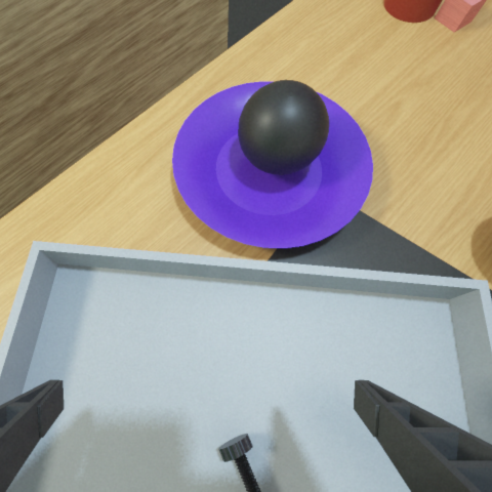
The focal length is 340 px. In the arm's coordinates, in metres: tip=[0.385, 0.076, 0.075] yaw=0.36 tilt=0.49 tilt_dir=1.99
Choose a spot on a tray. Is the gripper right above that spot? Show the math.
Tray: pixel (238, 368)
Where the gripper would land: (214, 387)
Error right in the image ≈ 0.016 m
Error up in the image ≈ 0.012 m
Image right, in the arm's axes = (cos(yaw), sin(yaw)) = (cos(0.36), sin(0.36)) = (0.936, 0.352)
Image up, in the arm's axes = (-sin(yaw), cos(yaw)) = (-0.352, 0.936)
Move = error right · image right + error up · image up = 0.016 · (0.936, 0.352) + 0.012 · (-0.352, 0.936) = (0.011, 0.017) m
Goal = tip + move = (0.385, 0.076) + (0.011, 0.017) = (0.396, 0.093) m
Distance to move = √(0.011² + 0.017²) = 0.02025 m
Lined up (within 0.02 m)? 0.02025 ≥ 0.02, so no
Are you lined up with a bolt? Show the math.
Bolt: pixel (237, 453)
Where the gripper would land: (214, 387)
Error right in the image ≈ 0.013 m
Error up in the image ≈ -0.034 m
Image right, in the arm's axes = (cos(yaw), sin(yaw)) = (cos(0.36), sin(0.36)) = (0.936, 0.352)
Image up, in the arm's axes = (-sin(yaw), cos(yaw)) = (-0.352, 0.936)
Move = error right · image right + error up · image up = 0.013 · (0.936, 0.352) + (-0.034) · (-0.352, 0.936) = (0.024, -0.027) m
Goal = tip + move = (0.385, 0.076) + (0.024, -0.027) = (0.409, 0.049) m
Distance to move = √(0.024² + (-0.027)²) = 0.036 m
Lined up (within 0.02 m)? 0.036 ≥ 0.02, so no
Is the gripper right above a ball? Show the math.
Ball: pixel (283, 127)
Where the gripper would land: (214, 387)
Error right in the image ≈ 0.046 m
Error up in the image ≈ 0.159 m
Image right, in the arm's axes = (cos(yaw), sin(yaw)) = (cos(0.36), sin(0.36)) = (0.936, 0.352)
Image up, in the arm's axes = (-sin(yaw), cos(yaw)) = (-0.352, 0.936)
Move = error right · image right + error up · image up = 0.046 · (0.936, 0.352) + 0.159 · (-0.352, 0.936) = (-0.013, 0.165) m
Goal = tip + move = (0.385, 0.076) + (-0.013, 0.165) = (0.372, 0.241) m
Distance to move = √((-0.013)² + 0.165²) = 0.166 m
Lined up (within 0.02 m)? 0.166 ≥ 0.02, so no
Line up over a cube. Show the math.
Cube: pixel (458, 12)
Where the gripper would land: (214, 387)
Error right in the image ≈ 0.238 m
Error up in the image ≈ 0.339 m
Image right, in the arm's axes = (cos(yaw), sin(yaw)) = (cos(0.36), sin(0.36)) = (0.936, 0.352)
Image up, in the arm's axes = (-sin(yaw), cos(yaw)) = (-0.352, 0.936)
Move = error right · image right + error up · image up = 0.238 · (0.936, 0.352) + 0.339 · (-0.352, 0.936) = (0.103, 0.401) m
Goal = tip + move = (0.385, 0.076) + (0.103, 0.401) = (0.488, 0.477) m
Distance to move = √(0.103² + 0.401²) = 0.414 m
Lined up before the move (within 0.02 m)? 0.414 ≥ 0.02, so no
